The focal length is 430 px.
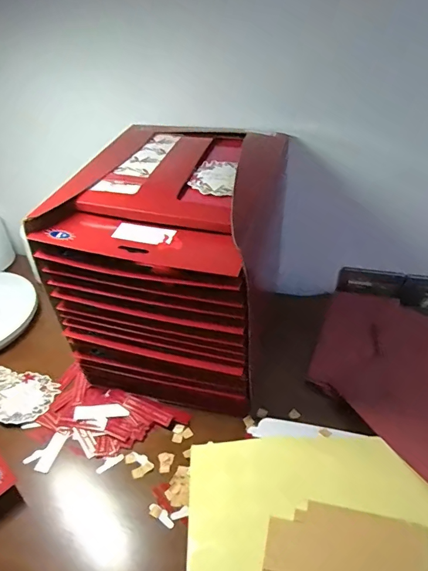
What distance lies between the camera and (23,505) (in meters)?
0.407

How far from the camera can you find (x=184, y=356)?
1.404 ft

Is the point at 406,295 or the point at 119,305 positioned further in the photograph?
the point at 406,295

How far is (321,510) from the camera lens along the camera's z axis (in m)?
0.364

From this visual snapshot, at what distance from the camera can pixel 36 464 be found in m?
0.436

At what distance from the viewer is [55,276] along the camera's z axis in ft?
1.326

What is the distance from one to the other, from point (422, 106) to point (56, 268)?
1.916 ft

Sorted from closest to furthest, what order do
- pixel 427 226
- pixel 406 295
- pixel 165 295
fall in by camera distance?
pixel 165 295 → pixel 406 295 → pixel 427 226

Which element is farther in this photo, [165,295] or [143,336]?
[143,336]

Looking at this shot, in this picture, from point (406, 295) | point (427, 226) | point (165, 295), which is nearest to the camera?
point (165, 295)

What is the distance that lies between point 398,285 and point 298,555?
40.4 cm

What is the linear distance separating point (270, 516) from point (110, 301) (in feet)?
0.769

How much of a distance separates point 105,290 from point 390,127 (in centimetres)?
50.8

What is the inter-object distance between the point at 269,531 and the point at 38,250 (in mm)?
310

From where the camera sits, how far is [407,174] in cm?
68.4

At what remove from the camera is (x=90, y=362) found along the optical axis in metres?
0.469

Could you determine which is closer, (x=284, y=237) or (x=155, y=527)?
(x=155, y=527)

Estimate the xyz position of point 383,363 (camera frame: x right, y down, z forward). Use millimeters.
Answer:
(207, 96, 523)

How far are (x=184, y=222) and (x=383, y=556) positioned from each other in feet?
1.050

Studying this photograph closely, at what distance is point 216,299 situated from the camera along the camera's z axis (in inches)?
14.81

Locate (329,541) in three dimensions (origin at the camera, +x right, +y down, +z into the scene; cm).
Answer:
(9.3, 20.6, 34.5)

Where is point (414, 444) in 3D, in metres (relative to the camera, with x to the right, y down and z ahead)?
(0.199, 0.158, 0.424)

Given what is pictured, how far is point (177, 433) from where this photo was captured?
1.505ft
